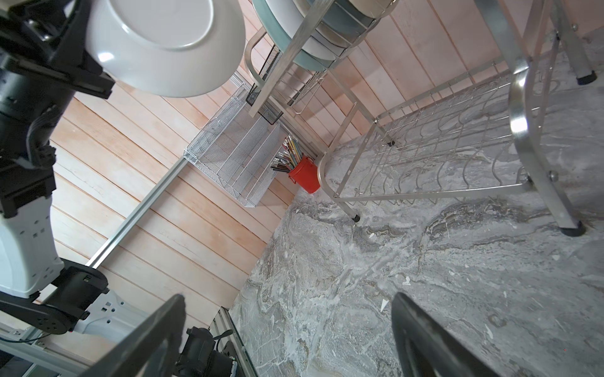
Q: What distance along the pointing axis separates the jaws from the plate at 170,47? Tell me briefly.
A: Roughly 18.4 centimeters ahead of the tips.
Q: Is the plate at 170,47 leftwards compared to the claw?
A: Yes
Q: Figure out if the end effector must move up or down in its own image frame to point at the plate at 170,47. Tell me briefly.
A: I'd say up.
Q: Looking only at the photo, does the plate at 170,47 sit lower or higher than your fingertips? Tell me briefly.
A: In the photo, the plate at 170,47 appears higher than the fingertips.
